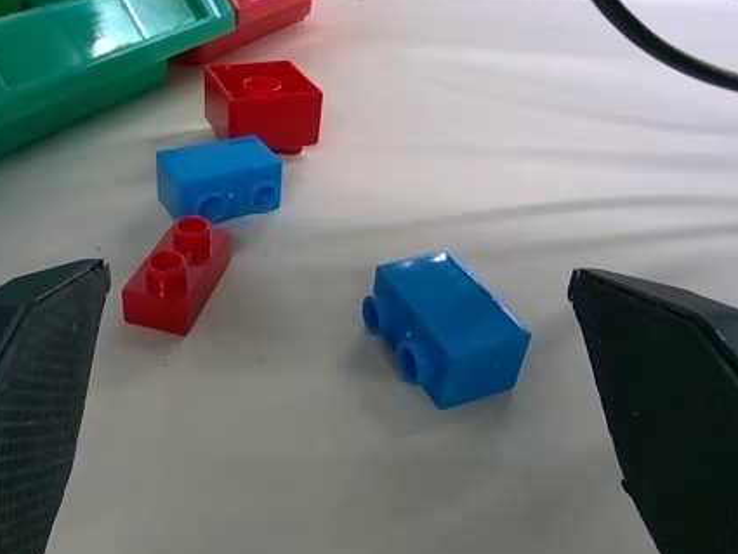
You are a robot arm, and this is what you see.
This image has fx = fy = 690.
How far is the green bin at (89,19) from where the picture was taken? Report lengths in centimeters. Approx. 20.7 cm.
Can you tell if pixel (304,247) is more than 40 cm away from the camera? No.
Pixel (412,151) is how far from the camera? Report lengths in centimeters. Approx. 24.7 cm.
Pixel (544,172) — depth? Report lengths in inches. Approx. 9.6 in.
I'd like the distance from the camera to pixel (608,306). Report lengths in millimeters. Approx. 98 mm.
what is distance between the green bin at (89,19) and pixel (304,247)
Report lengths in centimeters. Approx. 10.3 cm.
